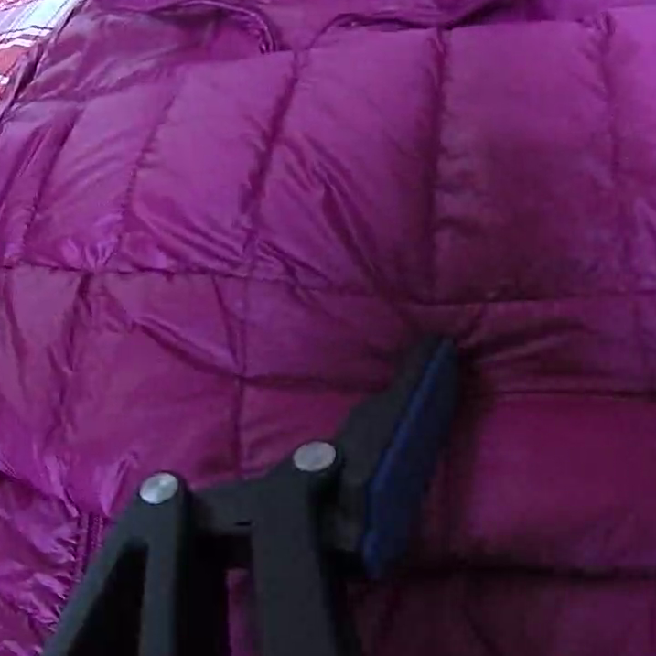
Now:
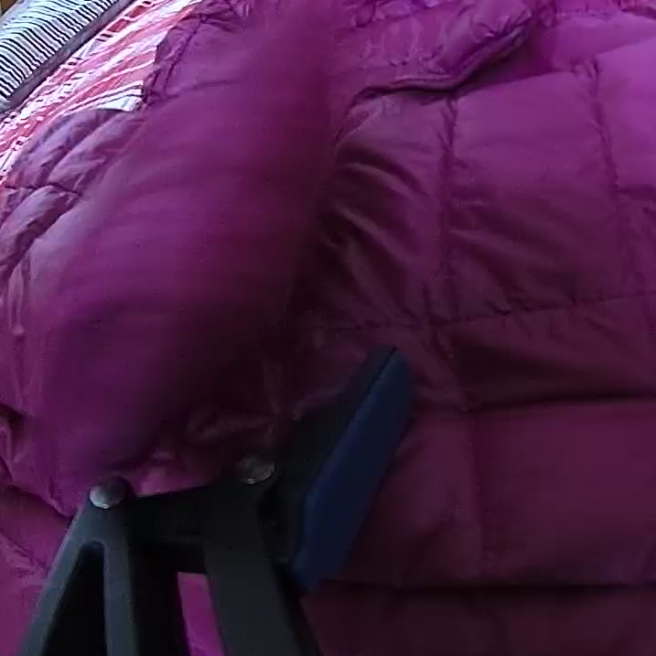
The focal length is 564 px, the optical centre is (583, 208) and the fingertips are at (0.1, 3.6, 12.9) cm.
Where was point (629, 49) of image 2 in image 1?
[644, 12]
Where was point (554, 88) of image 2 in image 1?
[560, 40]
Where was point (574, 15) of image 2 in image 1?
out of view
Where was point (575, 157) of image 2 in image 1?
[578, 125]
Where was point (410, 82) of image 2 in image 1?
[394, 15]
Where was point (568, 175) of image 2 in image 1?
[569, 144]
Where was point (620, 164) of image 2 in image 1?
[626, 140]
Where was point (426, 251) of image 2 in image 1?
[406, 212]
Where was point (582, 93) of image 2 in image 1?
[590, 51]
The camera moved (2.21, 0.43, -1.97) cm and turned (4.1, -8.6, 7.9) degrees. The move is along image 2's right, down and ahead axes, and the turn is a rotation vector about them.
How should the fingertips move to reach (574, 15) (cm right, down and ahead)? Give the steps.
Match in image 1: out of view, so can't triangulate
Depth by eye: about 22.2 cm
Right of the camera: about -0.4 cm
Down from the camera: about -8.0 cm
Offset = (right, down, depth) - fingertips = (-0.4, -8.0, 22.2) - (0.1, 3.6, 12.9) = (-0.5, -11.6, 9.3) cm
Between the fingers? no
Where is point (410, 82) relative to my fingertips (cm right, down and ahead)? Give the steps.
Match in image 1: (394, 15)
Lens distortion: too large to triangulate
Depth by eye: about 19.3 cm
Right of the camera: about -6.3 cm
Down from the camera: about -4.5 cm
Offset = (right, down, depth) - fingertips = (-6.3, -4.5, 19.3) - (0.1, 3.6, 12.9) = (-6.4, -8.1, 6.4) cm
Between the fingers? no
